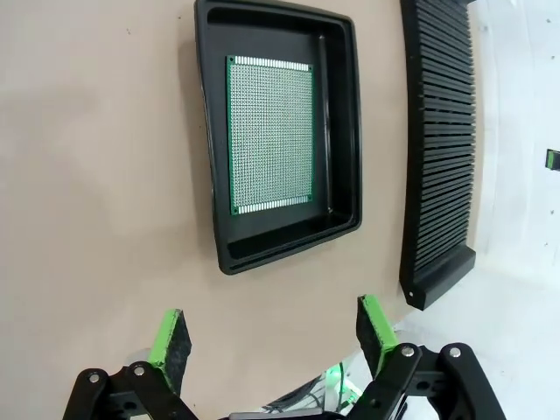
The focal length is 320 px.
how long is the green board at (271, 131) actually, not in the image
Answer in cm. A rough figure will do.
Approx. 12 cm
